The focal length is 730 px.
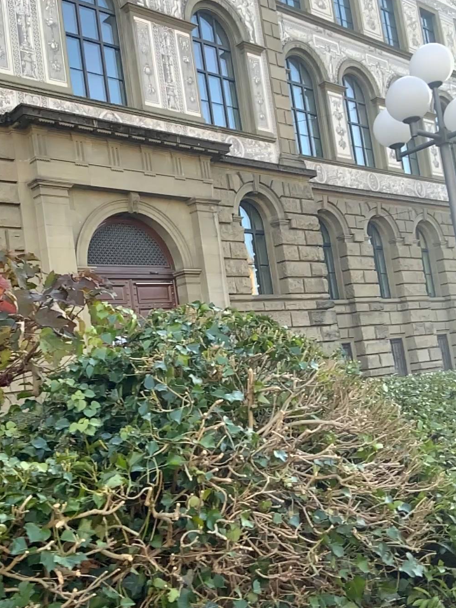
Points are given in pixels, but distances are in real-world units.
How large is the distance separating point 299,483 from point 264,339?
796 millimetres

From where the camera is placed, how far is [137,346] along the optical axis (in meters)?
2.96

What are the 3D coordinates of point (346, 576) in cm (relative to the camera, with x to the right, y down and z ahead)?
(45, 102, 274)

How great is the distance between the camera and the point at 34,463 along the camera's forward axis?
2289mm

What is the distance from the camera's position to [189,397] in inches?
105

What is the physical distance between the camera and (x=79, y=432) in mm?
2542

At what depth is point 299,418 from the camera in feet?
9.85

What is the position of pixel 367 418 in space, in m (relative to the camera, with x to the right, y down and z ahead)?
(0.62, 0.51, 3.23)

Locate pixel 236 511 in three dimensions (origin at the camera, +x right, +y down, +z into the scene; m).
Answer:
(0.03, 0.70, 2.46)

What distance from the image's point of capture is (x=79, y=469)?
2406 millimetres

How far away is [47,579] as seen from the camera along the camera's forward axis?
1.99 meters

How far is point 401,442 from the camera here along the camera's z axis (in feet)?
10.8

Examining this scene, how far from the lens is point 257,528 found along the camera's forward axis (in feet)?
8.14
